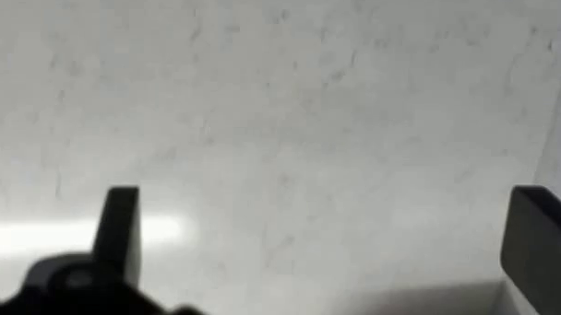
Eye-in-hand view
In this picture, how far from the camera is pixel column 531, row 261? 6.1 inches
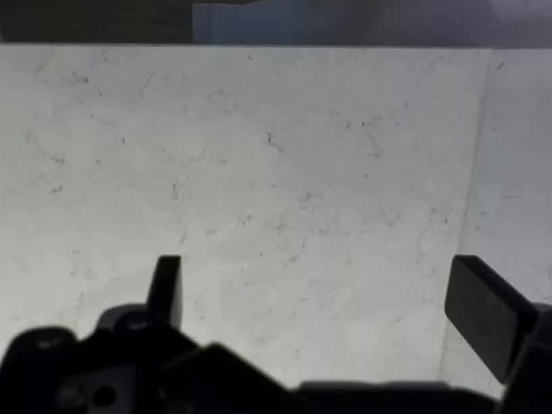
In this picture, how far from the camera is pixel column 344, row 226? 14.7 inches
